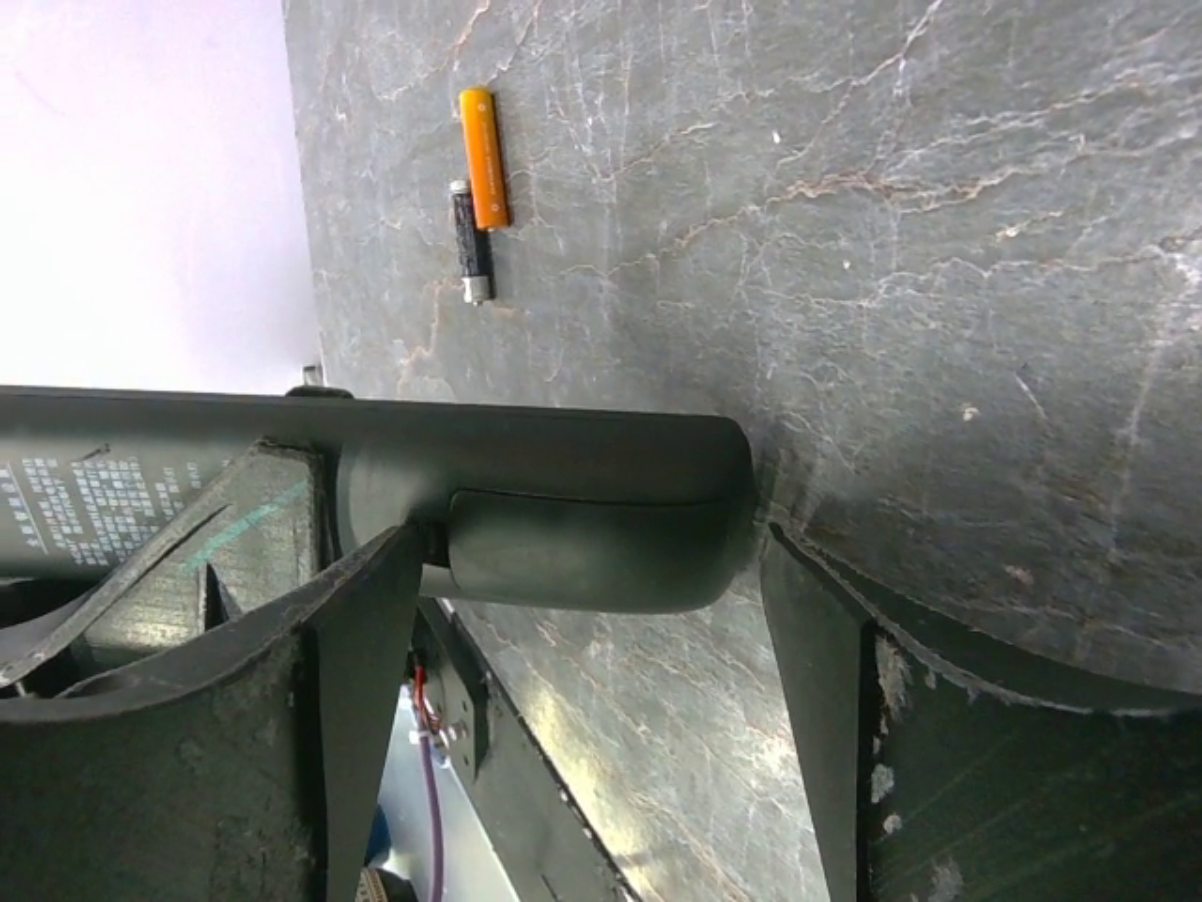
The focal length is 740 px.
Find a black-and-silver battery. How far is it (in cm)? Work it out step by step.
Position in the image: (474, 243)
Edges: (464, 181), (480, 301)
Size in the image = sqrt((480 - 464)^2 + (301 - 181)^2) = 121 px
Physical size: about 4.1 cm
Depth = focal length * physical size / size in the image = 740 * 4.1 / 121 = 25.1 cm
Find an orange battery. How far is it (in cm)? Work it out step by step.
Position in the image: (477, 111)
Edges: (474, 89), (493, 229)
Size in the image = sqrt((493 - 474)^2 + (229 - 89)^2) = 141 px
Physical size: about 4.3 cm
Depth = focal length * physical size / size in the image = 740 * 4.3 / 141 = 22.6 cm
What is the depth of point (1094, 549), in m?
0.102
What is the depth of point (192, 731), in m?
0.066
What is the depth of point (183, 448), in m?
0.158
